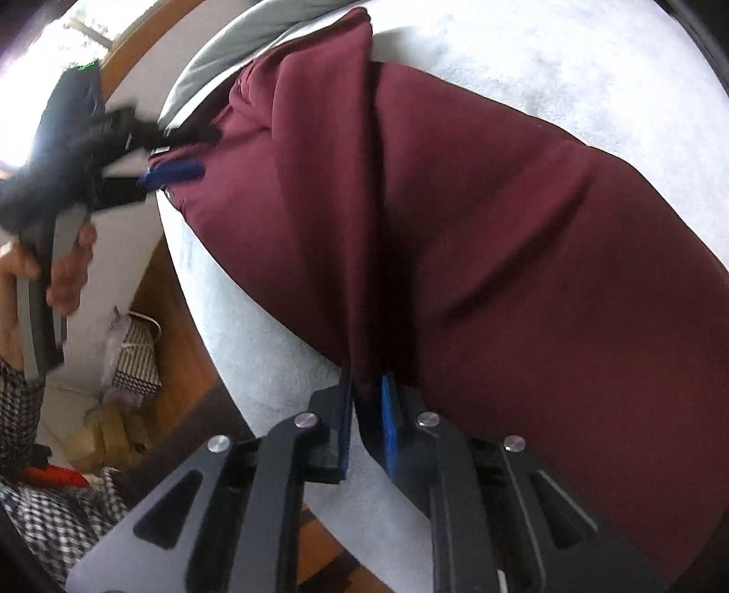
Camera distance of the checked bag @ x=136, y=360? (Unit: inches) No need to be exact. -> 46 in
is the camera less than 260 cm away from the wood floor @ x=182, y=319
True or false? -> true
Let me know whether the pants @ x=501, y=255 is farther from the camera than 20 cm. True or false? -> false
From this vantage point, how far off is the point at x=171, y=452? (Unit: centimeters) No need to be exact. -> 20 cm
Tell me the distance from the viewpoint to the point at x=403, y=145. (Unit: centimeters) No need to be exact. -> 15 cm
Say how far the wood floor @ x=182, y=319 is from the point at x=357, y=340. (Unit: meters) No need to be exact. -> 1.42 m
